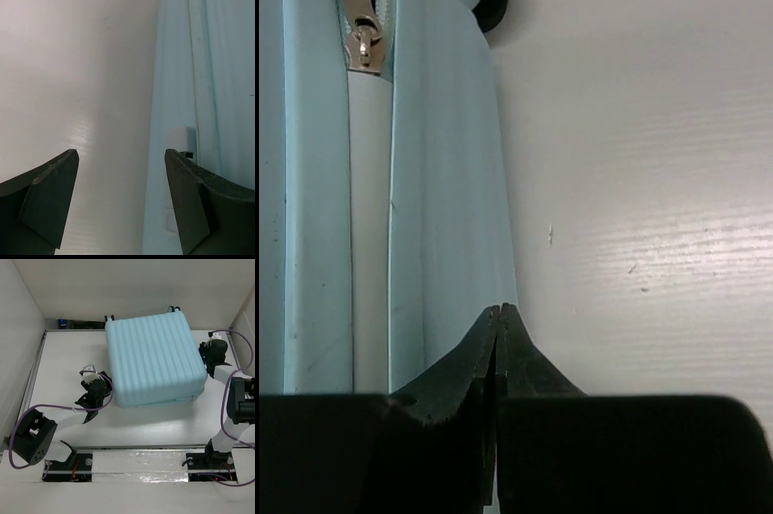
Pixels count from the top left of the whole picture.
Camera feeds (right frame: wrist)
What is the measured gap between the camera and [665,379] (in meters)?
0.22

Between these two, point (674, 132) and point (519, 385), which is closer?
point (519, 385)

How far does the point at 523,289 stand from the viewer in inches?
9.62

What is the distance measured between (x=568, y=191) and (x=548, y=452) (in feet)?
0.73

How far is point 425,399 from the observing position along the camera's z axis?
2.91 inches

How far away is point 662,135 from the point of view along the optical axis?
0.777 ft

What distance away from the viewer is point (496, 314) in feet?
0.44

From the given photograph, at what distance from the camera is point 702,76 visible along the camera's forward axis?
236 millimetres

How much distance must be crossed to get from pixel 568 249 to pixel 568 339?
0.05m

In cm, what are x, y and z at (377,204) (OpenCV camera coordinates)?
(-5.3, -2.0, 17.1)

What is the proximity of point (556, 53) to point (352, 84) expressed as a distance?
13.7 cm

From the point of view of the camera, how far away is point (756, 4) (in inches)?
9.22

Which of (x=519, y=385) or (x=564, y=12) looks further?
(x=564, y=12)

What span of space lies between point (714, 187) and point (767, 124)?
1.60 inches

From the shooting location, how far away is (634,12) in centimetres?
25.5

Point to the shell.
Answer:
[441, 208]

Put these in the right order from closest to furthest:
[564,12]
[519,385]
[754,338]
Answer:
[519,385]
[754,338]
[564,12]

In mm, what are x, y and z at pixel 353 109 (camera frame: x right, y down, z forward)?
(-64, -58, 174)
